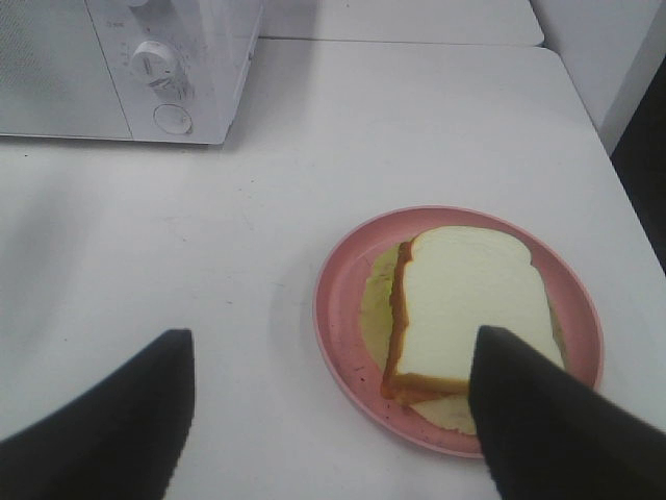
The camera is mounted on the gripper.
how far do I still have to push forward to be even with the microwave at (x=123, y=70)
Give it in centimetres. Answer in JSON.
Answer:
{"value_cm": 39.3}
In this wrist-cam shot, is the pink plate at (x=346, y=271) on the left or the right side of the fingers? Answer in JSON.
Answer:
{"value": "right"}
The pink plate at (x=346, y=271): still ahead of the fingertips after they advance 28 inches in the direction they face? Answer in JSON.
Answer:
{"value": false}
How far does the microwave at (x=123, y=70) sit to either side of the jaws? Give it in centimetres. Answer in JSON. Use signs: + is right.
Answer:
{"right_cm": -18.0}
